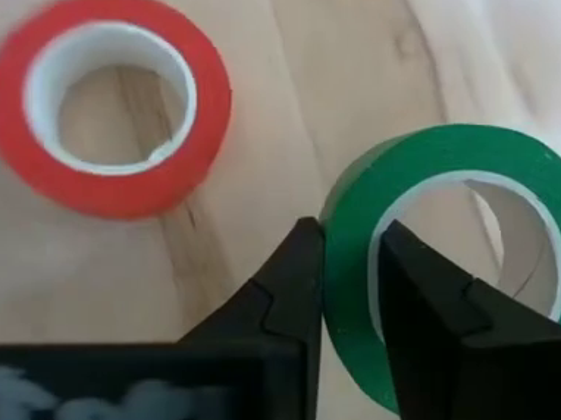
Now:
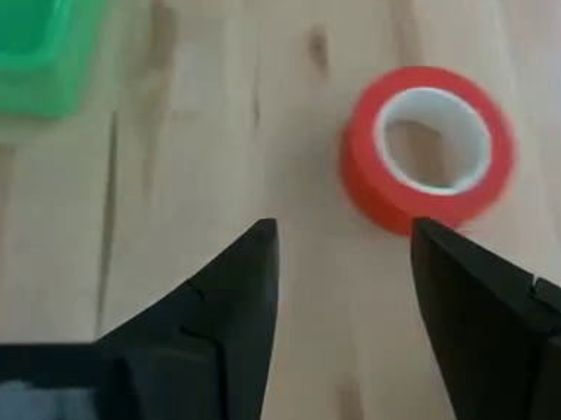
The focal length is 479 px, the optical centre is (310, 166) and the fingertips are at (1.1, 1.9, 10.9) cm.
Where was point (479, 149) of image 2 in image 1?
[188, 96]
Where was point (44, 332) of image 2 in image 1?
out of view
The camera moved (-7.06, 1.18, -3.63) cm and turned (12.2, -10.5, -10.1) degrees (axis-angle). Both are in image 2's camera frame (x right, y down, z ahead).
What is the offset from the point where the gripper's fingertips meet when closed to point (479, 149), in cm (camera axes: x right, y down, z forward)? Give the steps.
Same point in image 1: (188, 96)
Lens distortion: small
With the camera's turn undone = (188, 96) rotated by (-12.2, 10.5, 10.1) degrees = (284, 187)
Parallax in x = 284 - 479 = -195 px
Pixels from centre = 284 - 310 = -26 px
Depth = (focal length * move right - pixels from centre * move ahead) / parallax = (479 * (-7.06) - (-26) * (-3.63)) / (-195) = (-3381.74 - 94.38) / (-195) = -3476.12 / (-195) = 17.8 cm
Right of the camera = (x - centre x) * depth / focal length = (479 - 310) * 17.8 / 479 = 6.3 cm
Down from the camera = (y - centre y) * depth / focal length = (149 - 166) * 17.8 / 479 = -0.6 cm
Offset = (right, down, depth) - fingertips = (6.3, -0.6, 17.8) - (1.1, 1.9, 10.9) = (5.2, -2.5, 6.9) cm
Between the fingers? no
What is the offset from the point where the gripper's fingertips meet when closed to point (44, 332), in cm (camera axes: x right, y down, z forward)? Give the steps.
Same point in image 1: out of view, so can't triangulate
Depth by eye: about 15.3 cm
Right of the camera = (x - centre x) * depth / focal length = (44 - 310) * 15.3 / 479 = -8.5 cm
Down from the camera = (y - centre y) * depth / focal length = (332 - 166) * 15.3 / 479 = 5.3 cm
Offset = (right, down, depth) - fingertips = (-8.5, 5.3, 15.3) - (1.1, 1.9, 10.9) = (-9.6, 3.4, 4.4) cm
Between the fingers? no
